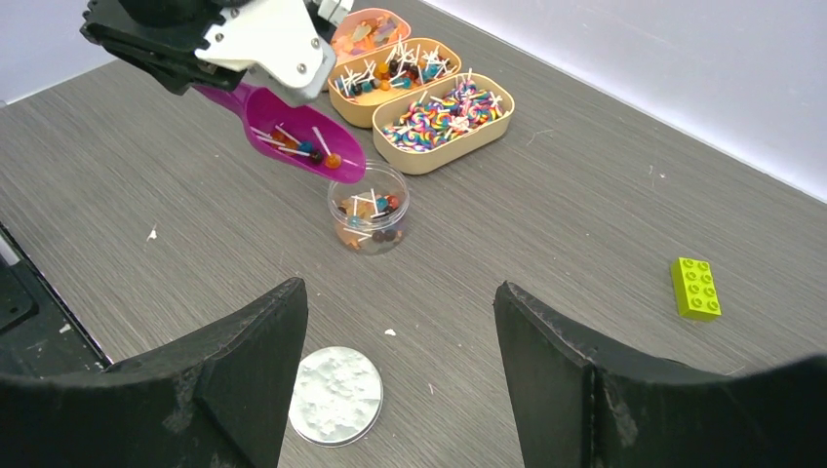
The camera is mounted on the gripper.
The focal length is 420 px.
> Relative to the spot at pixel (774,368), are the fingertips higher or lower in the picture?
higher
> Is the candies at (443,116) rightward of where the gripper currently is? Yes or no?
yes
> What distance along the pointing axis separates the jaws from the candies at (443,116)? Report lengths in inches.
~15.4 inches
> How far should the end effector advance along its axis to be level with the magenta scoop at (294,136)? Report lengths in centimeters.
~23.9 centimeters
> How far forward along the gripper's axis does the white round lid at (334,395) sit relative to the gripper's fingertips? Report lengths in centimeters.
~4.8 centimeters
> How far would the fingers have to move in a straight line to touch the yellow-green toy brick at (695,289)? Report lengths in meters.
~0.416 meters
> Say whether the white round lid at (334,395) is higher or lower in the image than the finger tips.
lower
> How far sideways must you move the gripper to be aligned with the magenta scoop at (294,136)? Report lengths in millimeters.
left 101 millimeters
